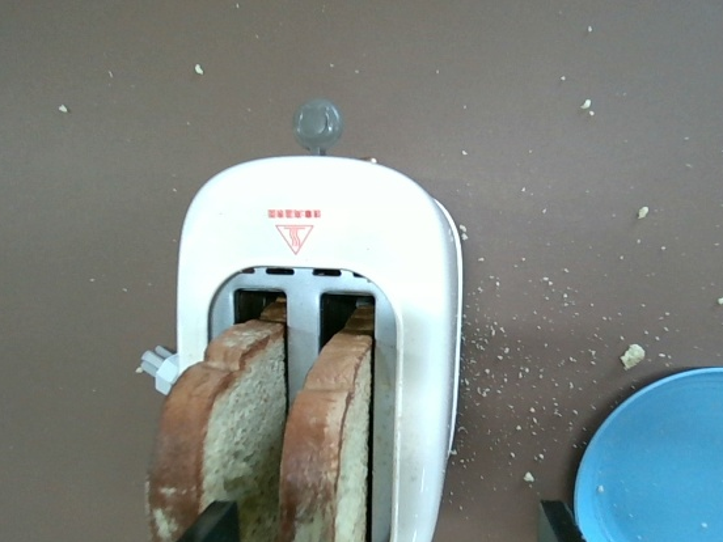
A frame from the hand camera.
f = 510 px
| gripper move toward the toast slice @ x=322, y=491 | Left: 2.1 centimeters, up: 0.8 centimeters, back: 0.2 centimeters |
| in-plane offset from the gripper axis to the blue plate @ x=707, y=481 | Right: 22.5 centimeters, down: 7.8 centimeters |
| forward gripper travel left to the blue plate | 21.0 centimeters |
